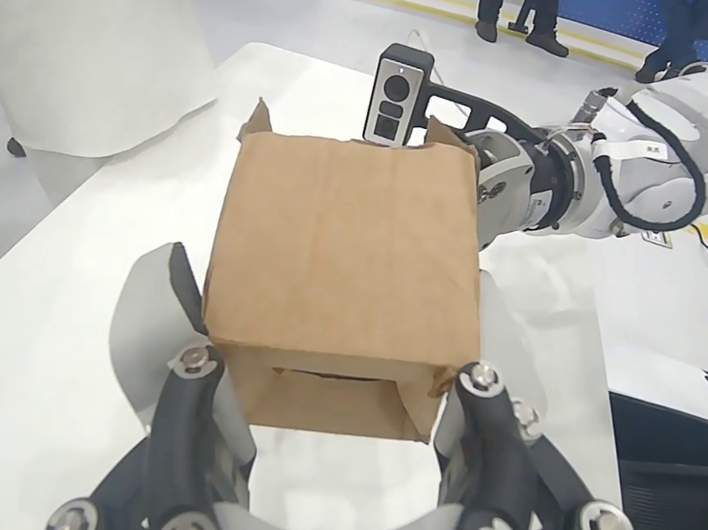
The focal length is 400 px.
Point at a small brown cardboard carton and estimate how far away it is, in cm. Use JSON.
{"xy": [341, 284], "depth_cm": 10.6}
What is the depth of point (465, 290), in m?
0.106
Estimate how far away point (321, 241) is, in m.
0.111
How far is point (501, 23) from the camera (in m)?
2.647
